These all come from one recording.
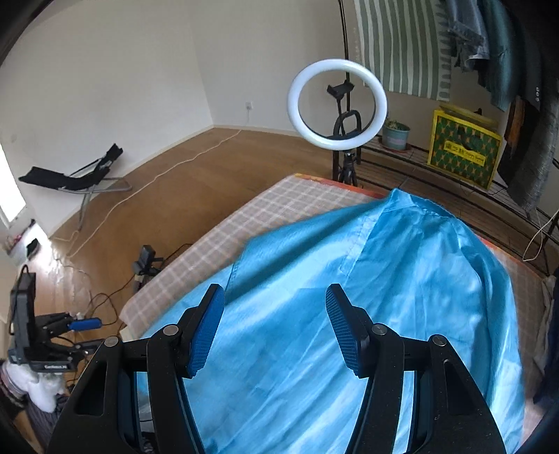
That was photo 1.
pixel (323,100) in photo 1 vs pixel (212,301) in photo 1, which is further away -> pixel (323,100) in photo 1
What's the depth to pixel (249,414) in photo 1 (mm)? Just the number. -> 216
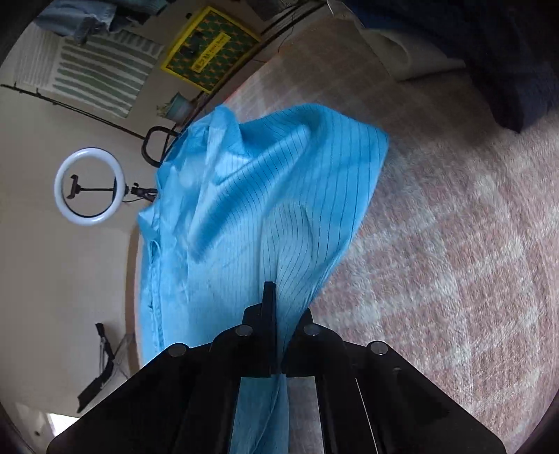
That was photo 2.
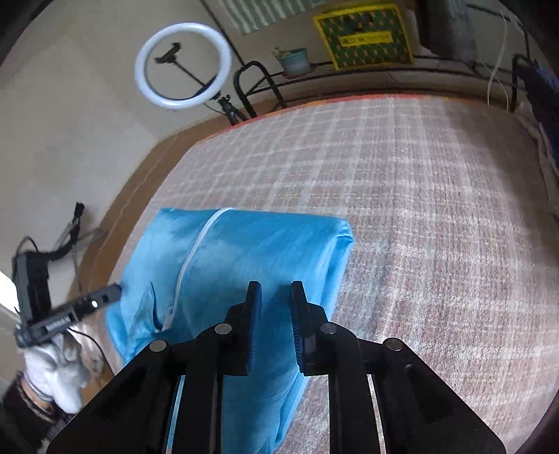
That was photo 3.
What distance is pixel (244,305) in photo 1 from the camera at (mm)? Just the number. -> 356
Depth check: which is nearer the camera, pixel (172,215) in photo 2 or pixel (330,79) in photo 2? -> pixel (330,79) in photo 2
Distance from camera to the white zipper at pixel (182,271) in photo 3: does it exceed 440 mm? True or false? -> false
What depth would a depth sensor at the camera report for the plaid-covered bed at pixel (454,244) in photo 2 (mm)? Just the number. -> 82
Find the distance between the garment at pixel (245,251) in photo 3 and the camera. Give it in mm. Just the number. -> 171
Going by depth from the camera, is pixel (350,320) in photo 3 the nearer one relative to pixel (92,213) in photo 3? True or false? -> true
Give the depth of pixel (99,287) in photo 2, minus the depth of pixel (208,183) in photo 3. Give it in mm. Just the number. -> 1644
